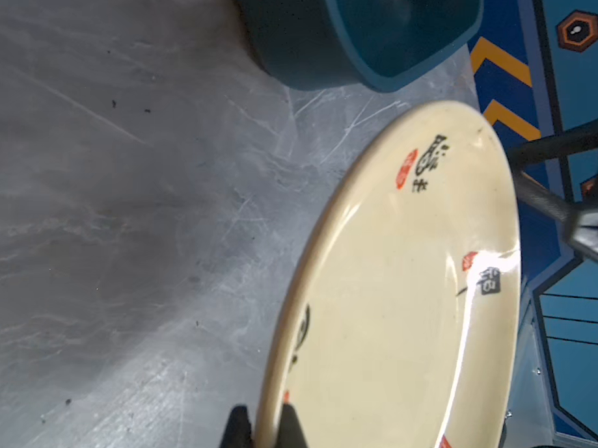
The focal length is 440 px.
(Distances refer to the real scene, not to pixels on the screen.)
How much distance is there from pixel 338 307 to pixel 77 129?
13.2 centimetres

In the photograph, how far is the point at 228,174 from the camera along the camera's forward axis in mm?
242

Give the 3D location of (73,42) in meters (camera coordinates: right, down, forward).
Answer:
(-0.097, -0.073, 0.174)

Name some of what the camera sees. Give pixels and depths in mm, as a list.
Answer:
- cream plate (391, 339): 149 mm

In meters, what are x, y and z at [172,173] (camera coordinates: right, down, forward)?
(-0.064, -0.024, 0.213)

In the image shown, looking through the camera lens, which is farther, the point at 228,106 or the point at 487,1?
the point at 487,1

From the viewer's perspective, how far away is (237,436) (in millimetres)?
83

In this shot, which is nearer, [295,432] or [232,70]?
[295,432]

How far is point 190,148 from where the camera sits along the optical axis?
0.222m

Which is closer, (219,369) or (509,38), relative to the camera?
(219,369)

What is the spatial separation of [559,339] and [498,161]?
2.252ft

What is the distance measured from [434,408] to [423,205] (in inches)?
3.10

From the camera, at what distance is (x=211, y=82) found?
23.3cm

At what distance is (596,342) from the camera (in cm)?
70.0

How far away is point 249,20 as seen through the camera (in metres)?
0.243

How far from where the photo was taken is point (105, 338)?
7.39 inches

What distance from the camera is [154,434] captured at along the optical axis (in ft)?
0.678

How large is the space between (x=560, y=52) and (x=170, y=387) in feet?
1.936
